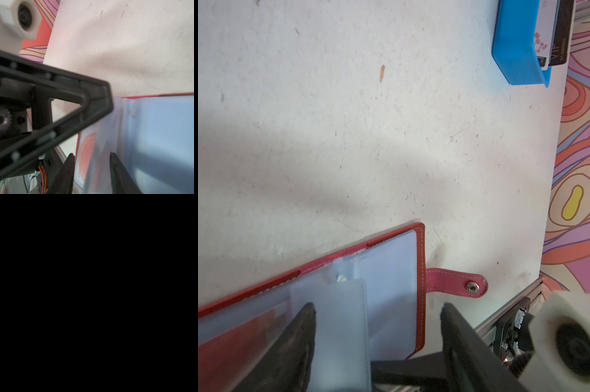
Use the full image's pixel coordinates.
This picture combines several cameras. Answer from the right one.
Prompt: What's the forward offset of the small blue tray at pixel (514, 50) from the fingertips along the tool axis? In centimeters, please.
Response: 18.7

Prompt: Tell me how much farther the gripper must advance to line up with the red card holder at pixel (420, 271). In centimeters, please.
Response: 6.6

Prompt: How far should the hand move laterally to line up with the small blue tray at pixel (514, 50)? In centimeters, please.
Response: right by 13.6

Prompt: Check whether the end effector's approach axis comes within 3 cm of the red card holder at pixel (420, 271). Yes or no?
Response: no

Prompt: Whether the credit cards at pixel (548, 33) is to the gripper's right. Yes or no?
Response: yes

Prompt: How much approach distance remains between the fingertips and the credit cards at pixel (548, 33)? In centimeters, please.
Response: 20.8

